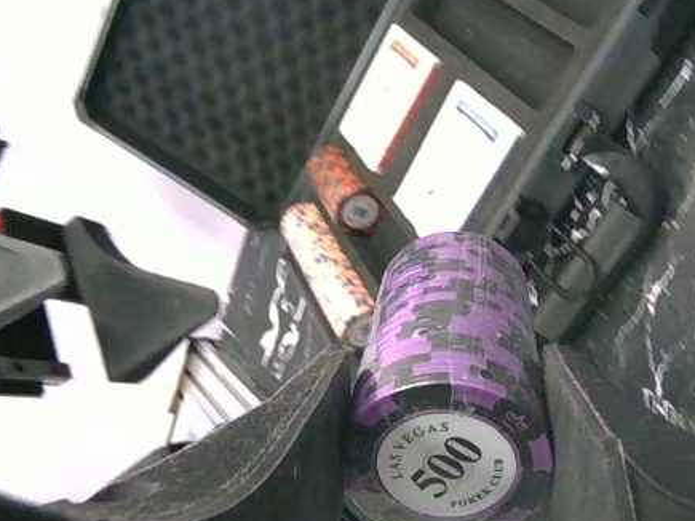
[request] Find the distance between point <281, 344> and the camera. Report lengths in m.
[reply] about 0.680 metres
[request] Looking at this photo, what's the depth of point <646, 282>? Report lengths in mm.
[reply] about 358 millimetres
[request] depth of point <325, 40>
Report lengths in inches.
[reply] about 22.4 inches
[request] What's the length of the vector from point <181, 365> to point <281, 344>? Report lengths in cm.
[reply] about 21.1 centimetres
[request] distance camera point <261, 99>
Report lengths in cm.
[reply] about 60.0 centimetres
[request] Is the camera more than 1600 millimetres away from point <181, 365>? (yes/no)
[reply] no
